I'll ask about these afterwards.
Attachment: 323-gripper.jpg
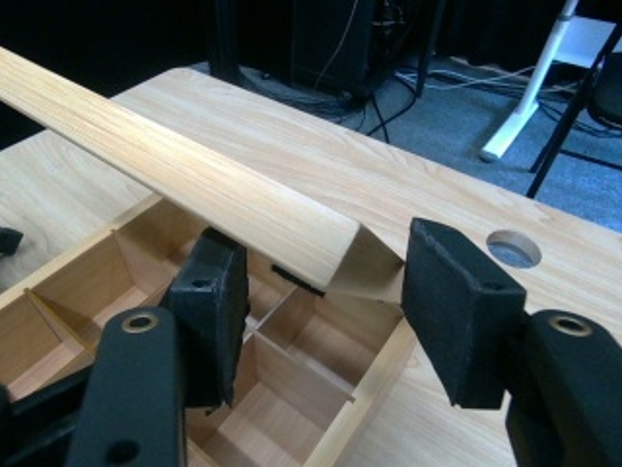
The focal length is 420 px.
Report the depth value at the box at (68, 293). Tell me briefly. Around 0.298m.
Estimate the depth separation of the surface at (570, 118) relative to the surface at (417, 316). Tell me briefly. 1.029m.
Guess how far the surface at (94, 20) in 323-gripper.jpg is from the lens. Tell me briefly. Around 1.174m.
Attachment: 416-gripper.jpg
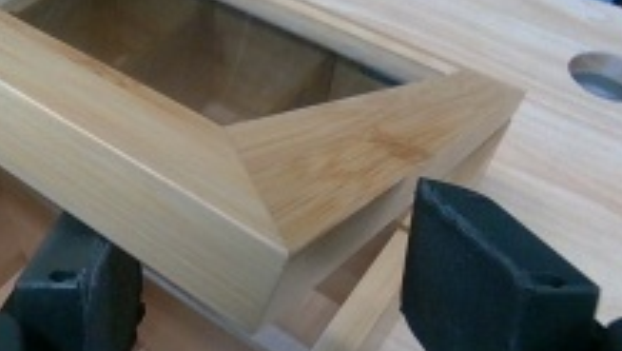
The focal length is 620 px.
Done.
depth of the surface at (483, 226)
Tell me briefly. Its depth is about 0.087m.
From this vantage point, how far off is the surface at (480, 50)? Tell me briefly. It's 0.432m away.
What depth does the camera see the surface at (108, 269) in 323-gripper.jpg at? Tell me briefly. 0.318m.
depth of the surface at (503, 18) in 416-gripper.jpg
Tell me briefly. It's 0.460m away.
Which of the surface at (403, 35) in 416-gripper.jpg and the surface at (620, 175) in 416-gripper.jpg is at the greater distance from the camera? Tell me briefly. the surface at (403, 35) in 416-gripper.jpg
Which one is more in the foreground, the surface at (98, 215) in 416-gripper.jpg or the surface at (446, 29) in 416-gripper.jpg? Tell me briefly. I'd say the surface at (98, 215) in 416-gripper.jpg.
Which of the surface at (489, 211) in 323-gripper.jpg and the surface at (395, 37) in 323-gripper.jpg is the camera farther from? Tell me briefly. The surface at (395, 37) in 323-gripper.jpg, I'd say.
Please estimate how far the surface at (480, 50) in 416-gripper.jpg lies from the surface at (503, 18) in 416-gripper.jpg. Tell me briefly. Just about 0.045m.
